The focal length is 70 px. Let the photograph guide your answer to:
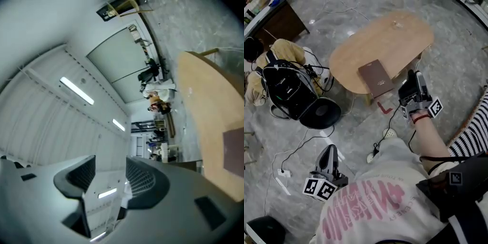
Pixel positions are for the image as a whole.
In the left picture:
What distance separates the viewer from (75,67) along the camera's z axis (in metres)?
1.832

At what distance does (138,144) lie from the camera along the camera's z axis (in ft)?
22.499

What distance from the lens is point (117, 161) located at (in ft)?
10.570

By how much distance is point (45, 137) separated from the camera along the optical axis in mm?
1031

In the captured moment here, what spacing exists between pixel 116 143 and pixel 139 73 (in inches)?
127.92

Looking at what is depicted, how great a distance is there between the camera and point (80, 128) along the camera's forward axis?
6.089ft

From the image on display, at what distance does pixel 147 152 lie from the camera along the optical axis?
6.354m

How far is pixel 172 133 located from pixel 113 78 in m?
3.619

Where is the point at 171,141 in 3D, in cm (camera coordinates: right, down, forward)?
(246.4, 95.0, 325.4)

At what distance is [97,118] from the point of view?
7.736 ft

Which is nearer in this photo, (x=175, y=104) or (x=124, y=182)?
(x=175, y=104)

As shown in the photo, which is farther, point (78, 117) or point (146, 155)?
point (146, 155)

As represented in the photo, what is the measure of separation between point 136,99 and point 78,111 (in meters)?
3.118

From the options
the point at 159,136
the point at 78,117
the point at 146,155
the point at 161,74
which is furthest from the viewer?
the point at 146,155

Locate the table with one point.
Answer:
(205, 95)

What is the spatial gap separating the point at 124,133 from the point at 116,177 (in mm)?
2333

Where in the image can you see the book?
(243, 152)

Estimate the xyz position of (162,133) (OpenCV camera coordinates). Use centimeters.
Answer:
(275.1, 79.2, 467.0)

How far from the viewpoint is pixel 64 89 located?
1503 mm
